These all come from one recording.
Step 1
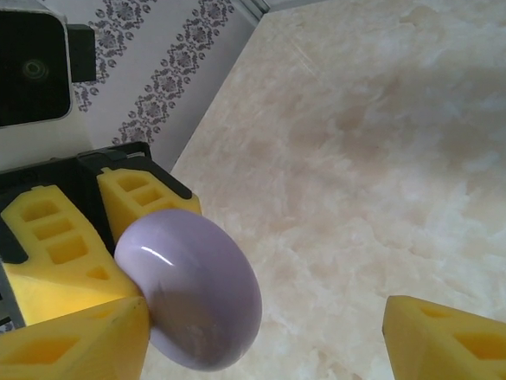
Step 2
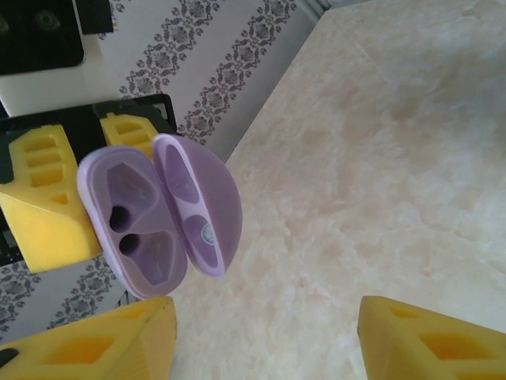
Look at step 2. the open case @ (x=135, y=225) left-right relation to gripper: Left
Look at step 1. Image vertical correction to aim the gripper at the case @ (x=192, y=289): Up
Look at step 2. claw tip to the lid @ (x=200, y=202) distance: 36 millimetres
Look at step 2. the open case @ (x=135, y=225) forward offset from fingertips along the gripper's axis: 16 millimetres
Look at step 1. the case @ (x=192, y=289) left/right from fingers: 19 millimetres left
